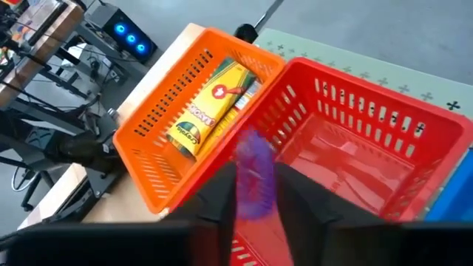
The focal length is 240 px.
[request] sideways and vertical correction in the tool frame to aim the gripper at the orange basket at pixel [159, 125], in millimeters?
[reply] The alignment correction needed for the orange basket at pixel [159, 125] in the gripper's own frame is 92 millimetres to the left and 30 millimetres down.
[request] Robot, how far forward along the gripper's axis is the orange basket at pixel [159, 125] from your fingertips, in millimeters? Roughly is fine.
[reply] In the gripper's forward direction, the gap from the tips to the orange basket at pixel [159, 125] measures 147 millimetres.
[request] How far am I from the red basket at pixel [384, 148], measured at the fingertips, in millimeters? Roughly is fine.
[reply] The red basket at pixel [384, 148] is located 114 millimetres from the end effector's fingertips.
